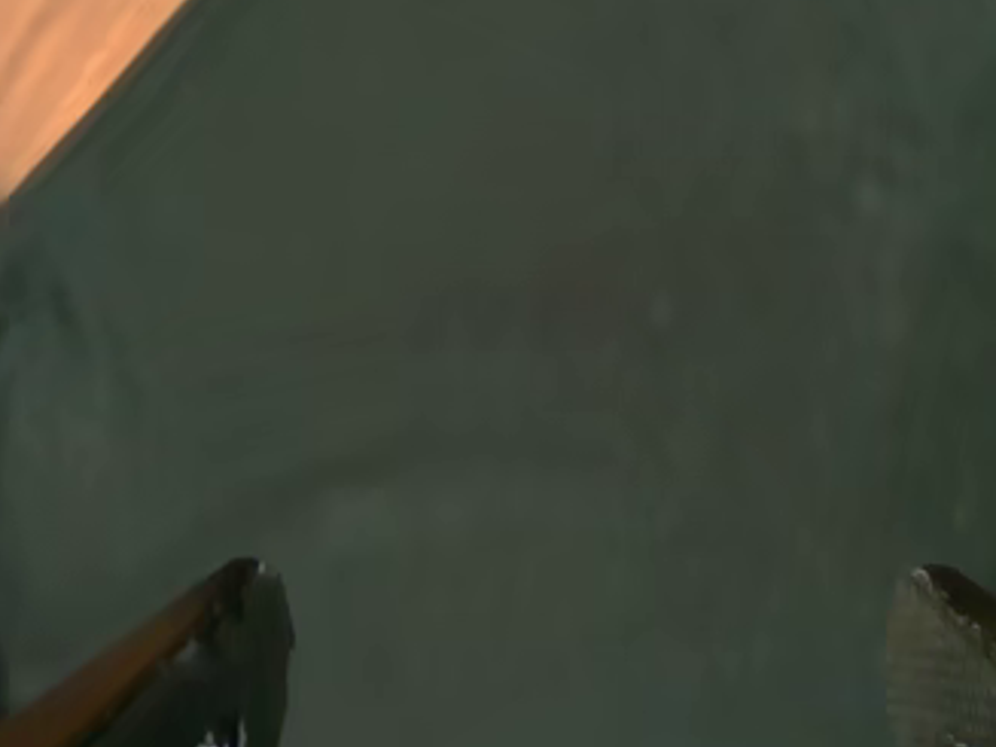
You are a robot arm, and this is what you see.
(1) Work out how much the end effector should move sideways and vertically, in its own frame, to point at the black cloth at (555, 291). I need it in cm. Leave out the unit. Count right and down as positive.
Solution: -1, 5
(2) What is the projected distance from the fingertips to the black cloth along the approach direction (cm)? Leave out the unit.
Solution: 16
